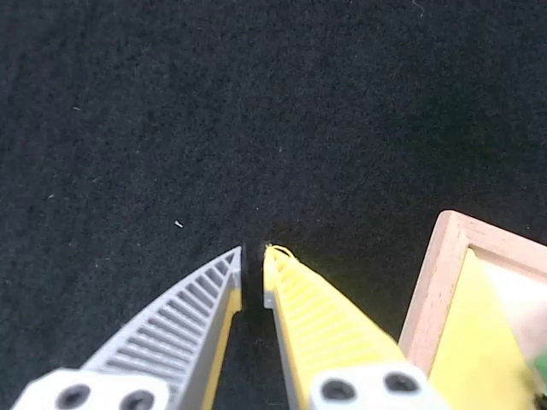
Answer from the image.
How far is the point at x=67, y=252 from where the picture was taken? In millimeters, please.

That's 136 millimeters.

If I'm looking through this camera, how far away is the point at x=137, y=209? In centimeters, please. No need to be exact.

Estimated at 14 centimeters.

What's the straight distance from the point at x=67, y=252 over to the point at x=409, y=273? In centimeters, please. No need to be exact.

I get 12 centimeters.

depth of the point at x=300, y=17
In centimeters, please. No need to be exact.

Looks like 15 centimeters.

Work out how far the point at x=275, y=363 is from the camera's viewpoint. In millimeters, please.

Looks like 138 millimeters.

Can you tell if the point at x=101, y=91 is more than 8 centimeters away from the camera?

yes

